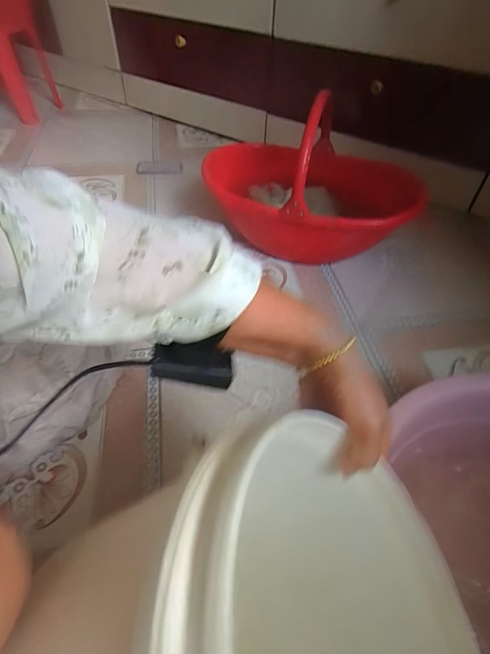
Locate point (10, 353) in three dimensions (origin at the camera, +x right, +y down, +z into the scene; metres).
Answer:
(-0.392, 0.044, 0.620)

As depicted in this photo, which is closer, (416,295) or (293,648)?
(293,648)

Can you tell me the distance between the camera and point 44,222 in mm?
198

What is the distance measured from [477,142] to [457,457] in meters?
1.11

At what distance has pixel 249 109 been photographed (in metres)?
1.28

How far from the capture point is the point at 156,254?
24.4cm

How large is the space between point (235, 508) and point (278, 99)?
1407 millimetres

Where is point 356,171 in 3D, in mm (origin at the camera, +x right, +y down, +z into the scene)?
(290, -407, 970)

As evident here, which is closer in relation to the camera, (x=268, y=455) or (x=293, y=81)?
(x=268, y=455)

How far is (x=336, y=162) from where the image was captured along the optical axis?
0.97 metres

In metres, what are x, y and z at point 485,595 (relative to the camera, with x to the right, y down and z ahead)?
(0.296, 0.329, 0.456)

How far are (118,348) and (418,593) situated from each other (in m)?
0.56

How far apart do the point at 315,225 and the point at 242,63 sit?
32.49 inches

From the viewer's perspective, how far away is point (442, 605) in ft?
0.92

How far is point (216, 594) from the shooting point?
0.467 feet

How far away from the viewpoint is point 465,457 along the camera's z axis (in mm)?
563

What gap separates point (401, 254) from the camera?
91.4cm

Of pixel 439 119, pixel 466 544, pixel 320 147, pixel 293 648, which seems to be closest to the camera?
pixel 293 648

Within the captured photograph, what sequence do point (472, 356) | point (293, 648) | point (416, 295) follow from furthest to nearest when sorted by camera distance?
point (416, 295) → point (472, 356) → point (293, 648)

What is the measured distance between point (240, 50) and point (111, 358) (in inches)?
43.94

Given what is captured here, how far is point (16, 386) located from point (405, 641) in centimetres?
58.6

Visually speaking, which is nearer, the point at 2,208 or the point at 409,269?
the point at 2,208

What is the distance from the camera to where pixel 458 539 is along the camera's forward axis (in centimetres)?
48.9
